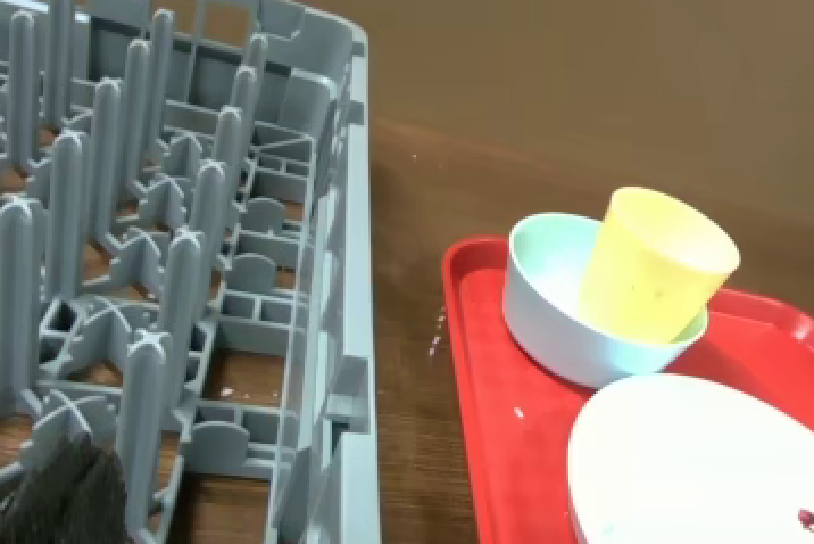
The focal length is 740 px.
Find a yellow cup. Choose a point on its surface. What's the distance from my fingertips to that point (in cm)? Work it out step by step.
Where the fingertips would meet: pixel (480, 484), depth ≈ 9.5 cm
Yellow cup: pixel (665, 256), depth ≈ 36.7 cm
Ahead = object depth - fingertip depth = 36.7 - 9.5 = 27.2 cm
Right of the fingertips ≈ 8.9 cm
Down from the fingertips ≈ -1.7 cm
Distance = √(ahead² + right² + down²) = √(27.2² + 8.9² + (-1.7)²) = 28.7 cm
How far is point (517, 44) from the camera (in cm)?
60.2
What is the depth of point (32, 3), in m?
0.439
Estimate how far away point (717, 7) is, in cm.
60.5
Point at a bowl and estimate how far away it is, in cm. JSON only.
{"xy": [574, 349], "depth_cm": 37.8}
